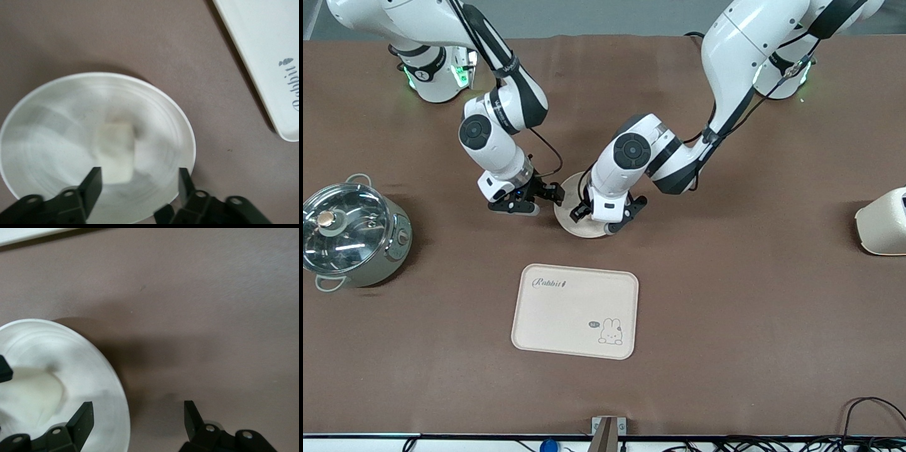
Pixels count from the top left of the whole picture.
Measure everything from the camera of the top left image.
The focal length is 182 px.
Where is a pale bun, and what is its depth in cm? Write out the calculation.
Position in the image: (116, 151)
Endpoints: (113, 183), (114, 120)
Apparent span = √((114 - 113)² + (183 - 120)²) = 63 px
Real span ≈ 7.0 cm
Depth = focal length · real span / apparent span = 182 · 7.0 / 63 = 20.2 cm
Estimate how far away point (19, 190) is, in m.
0.184
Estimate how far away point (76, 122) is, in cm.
18.6
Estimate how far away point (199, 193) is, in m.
0.113
